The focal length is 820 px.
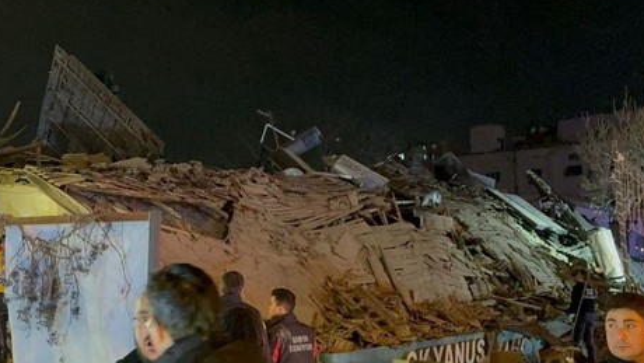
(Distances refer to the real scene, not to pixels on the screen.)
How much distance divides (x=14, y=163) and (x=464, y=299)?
1067cm

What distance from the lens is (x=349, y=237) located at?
18.8 m

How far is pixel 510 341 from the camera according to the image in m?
17.6

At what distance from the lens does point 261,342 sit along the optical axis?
6.18 m

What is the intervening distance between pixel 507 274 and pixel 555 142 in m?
27.7

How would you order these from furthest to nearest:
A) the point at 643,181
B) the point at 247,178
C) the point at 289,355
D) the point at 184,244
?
the point at 643,181
the point at 247,178
the point at 184,244
the point at 289,355

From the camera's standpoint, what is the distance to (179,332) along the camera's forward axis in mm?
2657

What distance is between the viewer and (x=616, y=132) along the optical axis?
105 ft

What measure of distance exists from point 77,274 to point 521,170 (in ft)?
145

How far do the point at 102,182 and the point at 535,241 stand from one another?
633 inches

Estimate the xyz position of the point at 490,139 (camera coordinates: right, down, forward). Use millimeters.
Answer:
(10433, -2600, 51953)

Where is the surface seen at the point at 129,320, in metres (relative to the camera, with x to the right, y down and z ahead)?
(-1.72, 1.24, 7.17)

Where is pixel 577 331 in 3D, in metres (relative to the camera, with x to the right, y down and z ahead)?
(4.64, 2.74, 15.32)

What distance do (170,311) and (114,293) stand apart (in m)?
4.79

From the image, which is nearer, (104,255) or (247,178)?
(104,255)

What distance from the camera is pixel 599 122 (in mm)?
35167

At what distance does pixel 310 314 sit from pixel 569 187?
112 ft

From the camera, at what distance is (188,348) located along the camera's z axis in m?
2.57

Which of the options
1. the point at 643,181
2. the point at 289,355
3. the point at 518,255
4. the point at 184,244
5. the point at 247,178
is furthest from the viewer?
the point at 643,181

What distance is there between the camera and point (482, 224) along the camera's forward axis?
24606 millimetres

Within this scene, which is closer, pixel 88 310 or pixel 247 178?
pixel 88 310

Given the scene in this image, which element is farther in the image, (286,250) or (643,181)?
(643,181)

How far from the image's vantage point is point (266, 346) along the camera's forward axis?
650 cm
